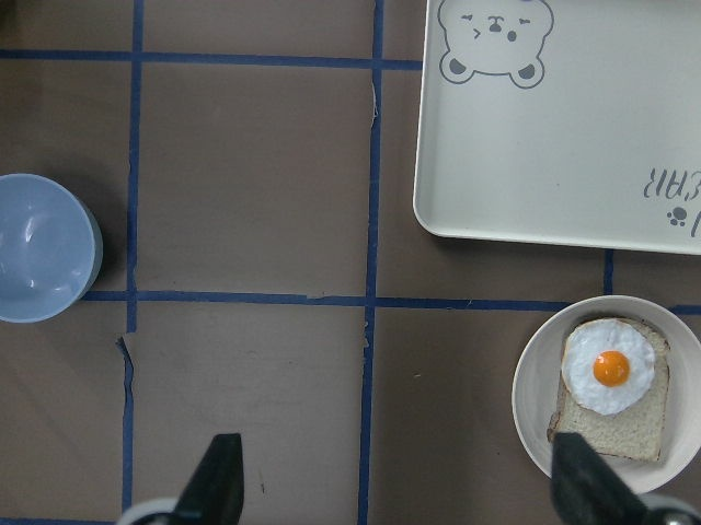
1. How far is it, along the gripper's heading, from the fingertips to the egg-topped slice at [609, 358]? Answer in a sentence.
Moving straight along its axis, the tool tip reaches the level of the egg-topped slice at [609, 358] after 31.6 cm.
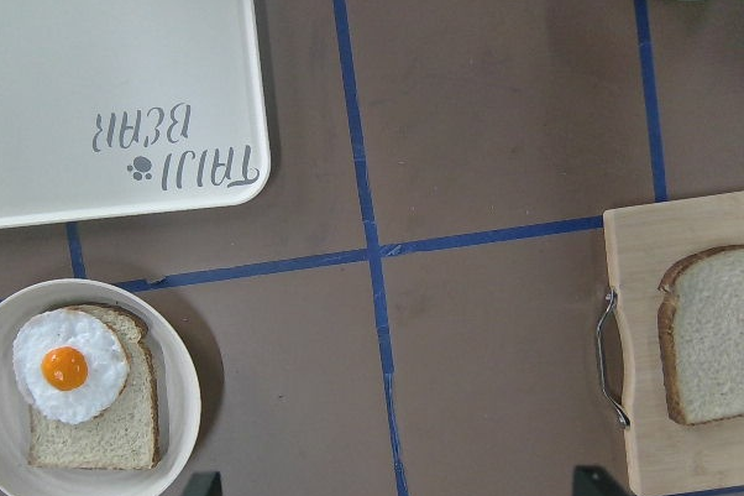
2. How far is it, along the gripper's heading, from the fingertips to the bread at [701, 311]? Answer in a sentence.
Moving straight along its axis, the tool tip reaches the level of the bread at [701, 311] after 28.5 cm.
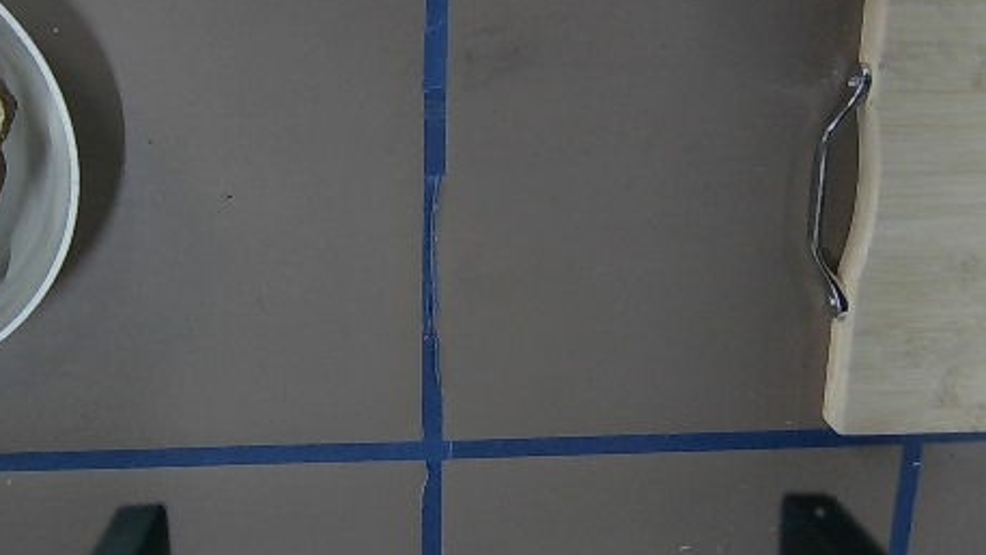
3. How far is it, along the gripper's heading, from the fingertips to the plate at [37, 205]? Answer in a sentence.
Moving straight along its axis, the tool tip reaches the level of the plate at [37, 205] after 28.2 cm.
